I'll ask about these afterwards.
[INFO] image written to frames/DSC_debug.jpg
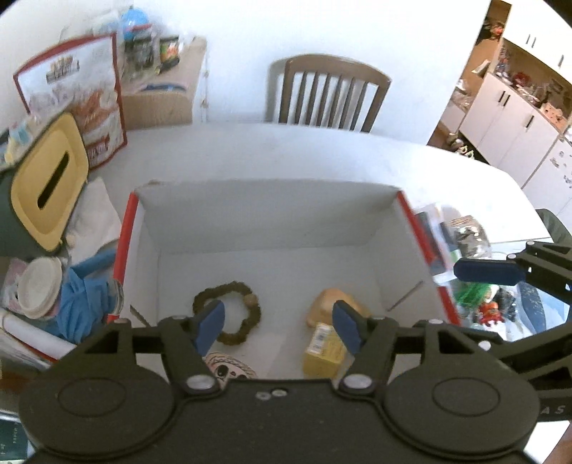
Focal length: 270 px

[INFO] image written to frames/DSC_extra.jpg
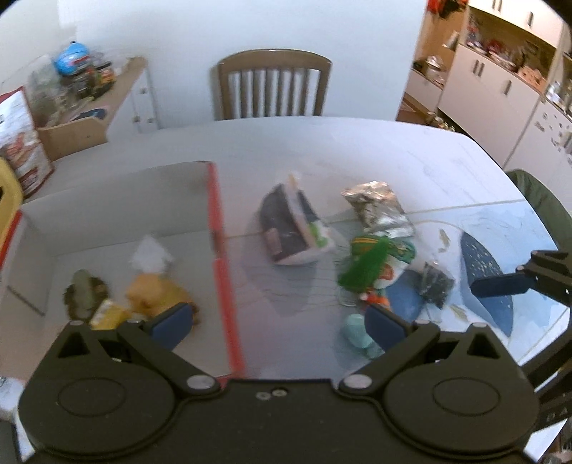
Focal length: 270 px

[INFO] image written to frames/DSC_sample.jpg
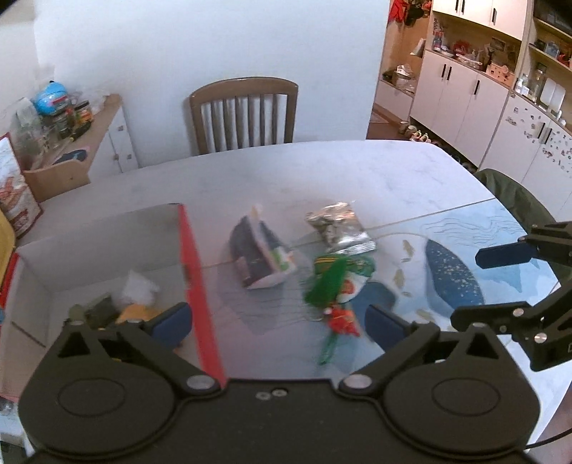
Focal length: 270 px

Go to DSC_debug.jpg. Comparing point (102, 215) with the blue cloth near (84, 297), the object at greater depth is point (102, 215).
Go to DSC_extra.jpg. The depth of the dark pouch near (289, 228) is 30.4 cm.
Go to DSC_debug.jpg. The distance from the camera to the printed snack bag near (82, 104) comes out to 25.1 cm.
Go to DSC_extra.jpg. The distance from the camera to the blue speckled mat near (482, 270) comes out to 33.7 cm.
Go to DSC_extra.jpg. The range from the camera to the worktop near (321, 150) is 45.8 cm.
